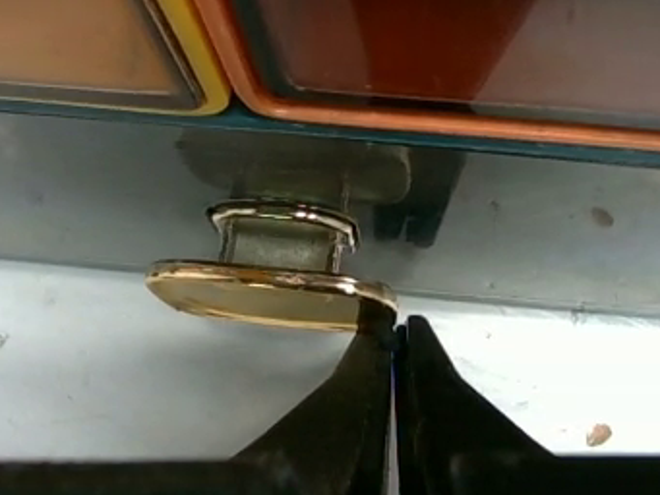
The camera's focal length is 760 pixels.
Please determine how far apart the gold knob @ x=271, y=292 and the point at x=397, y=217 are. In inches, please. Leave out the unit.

0.9

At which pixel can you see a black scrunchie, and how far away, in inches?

not in frame

